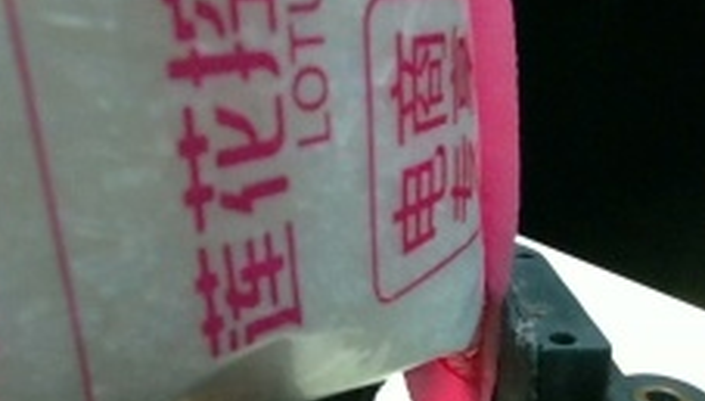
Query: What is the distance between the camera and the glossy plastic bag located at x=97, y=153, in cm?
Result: 5.1
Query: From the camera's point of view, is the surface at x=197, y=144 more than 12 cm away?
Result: no
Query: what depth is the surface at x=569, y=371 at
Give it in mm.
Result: 72
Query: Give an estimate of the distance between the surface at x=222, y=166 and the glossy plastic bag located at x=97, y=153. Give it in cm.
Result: 1.0
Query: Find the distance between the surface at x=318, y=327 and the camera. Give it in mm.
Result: 67
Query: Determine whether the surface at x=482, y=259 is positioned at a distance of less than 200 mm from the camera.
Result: yes
